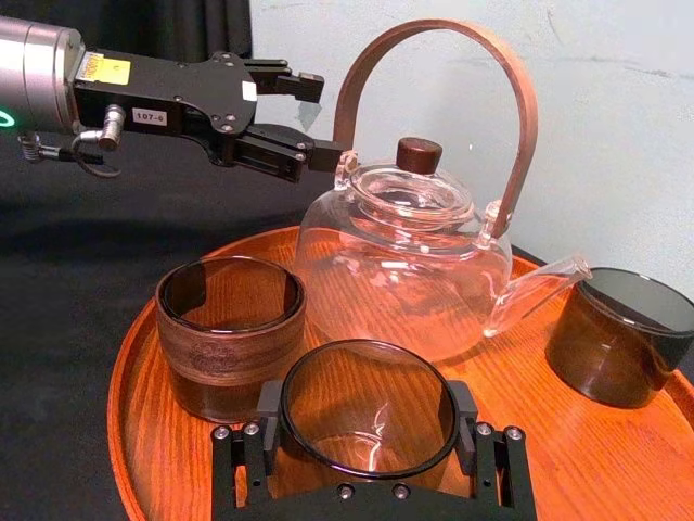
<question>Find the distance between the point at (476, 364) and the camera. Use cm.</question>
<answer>Around 27.0cm.</answer>
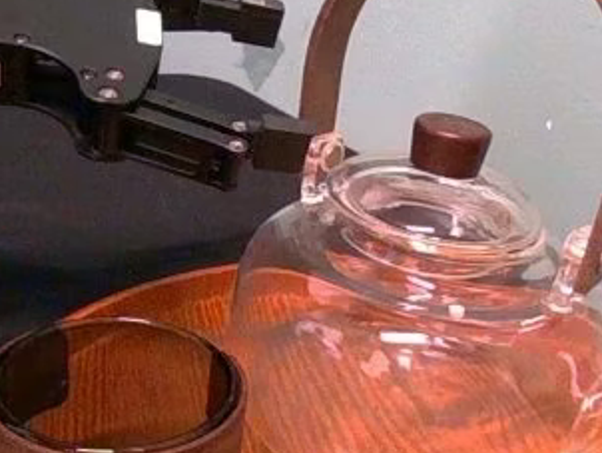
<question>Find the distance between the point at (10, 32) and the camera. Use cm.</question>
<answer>Around 27.1cm.</answer>
